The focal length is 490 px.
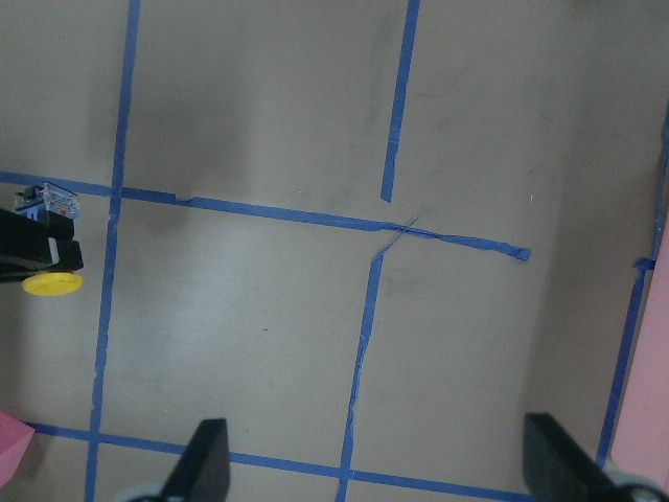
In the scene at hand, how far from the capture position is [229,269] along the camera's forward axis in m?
0.45

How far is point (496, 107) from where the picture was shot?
16.78 inches

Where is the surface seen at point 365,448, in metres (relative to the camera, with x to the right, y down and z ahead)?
(0.028, 0.184, 0.457)

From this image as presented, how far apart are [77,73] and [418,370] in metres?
0.41

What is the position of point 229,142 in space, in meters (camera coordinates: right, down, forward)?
(-0.095, -0.098, 0.434)

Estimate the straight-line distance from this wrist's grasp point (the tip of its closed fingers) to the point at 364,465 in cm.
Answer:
33.1

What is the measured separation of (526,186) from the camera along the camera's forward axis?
0.43m

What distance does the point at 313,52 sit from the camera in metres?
0.42

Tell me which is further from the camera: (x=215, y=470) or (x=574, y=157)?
(x=574, y=157)

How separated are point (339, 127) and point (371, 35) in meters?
0.08

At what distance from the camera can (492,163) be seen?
43.1 cm

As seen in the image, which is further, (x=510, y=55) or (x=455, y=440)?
(x=455, y=440)

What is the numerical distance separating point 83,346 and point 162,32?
29.6 cm

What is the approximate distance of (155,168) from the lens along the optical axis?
438 millimetres

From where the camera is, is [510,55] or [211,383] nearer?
[510,55]

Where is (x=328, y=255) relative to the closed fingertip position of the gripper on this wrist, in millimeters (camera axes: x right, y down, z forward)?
(-19, -55, 281)

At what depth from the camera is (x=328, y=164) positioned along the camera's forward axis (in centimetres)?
43.4

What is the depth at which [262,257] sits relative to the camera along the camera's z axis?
0.44 metres

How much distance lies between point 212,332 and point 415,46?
314 millimetres

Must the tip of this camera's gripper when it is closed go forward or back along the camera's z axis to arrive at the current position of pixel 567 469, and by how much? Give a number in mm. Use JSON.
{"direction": "back", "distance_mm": 43}

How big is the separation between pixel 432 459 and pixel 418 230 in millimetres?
216

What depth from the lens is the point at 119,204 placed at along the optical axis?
441 mm

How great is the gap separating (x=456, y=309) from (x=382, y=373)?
0.298 feet

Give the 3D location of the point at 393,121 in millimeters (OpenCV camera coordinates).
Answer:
(51, -116, 429)

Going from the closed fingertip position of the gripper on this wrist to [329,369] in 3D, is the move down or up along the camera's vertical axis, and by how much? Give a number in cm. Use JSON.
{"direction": "down", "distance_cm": 5.1}
